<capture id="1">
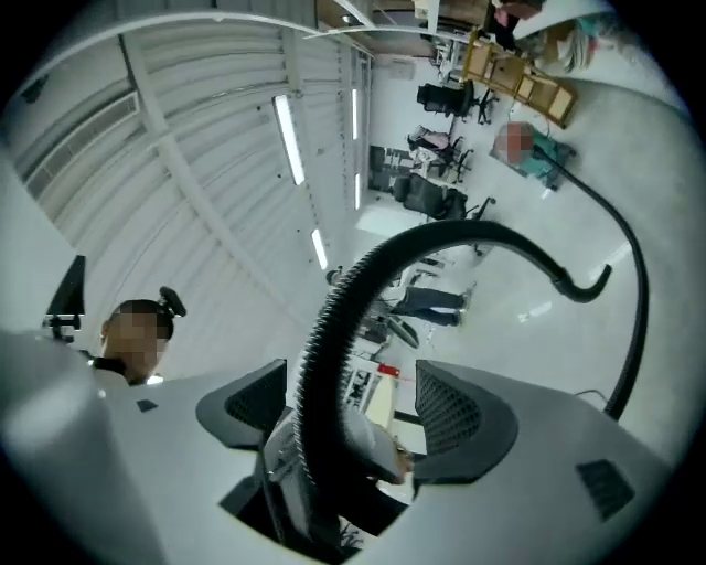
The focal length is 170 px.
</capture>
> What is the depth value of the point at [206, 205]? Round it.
Around 4 feet.
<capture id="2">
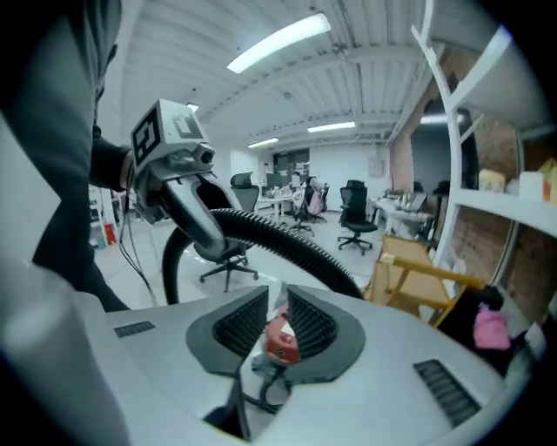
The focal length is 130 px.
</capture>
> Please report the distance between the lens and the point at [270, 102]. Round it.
It's roughly 8 feet from the lens.
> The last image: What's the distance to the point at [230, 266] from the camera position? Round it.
5 feet or so.
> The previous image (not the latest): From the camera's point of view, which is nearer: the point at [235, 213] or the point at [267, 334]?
The point at [235, 213] is nearer.
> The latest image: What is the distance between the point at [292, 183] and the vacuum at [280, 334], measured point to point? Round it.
Close to 12 feet.
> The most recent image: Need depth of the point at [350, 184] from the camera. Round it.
Roughly 7 feet.
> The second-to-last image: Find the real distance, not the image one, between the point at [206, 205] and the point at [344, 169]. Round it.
Estimated: 14 feet.
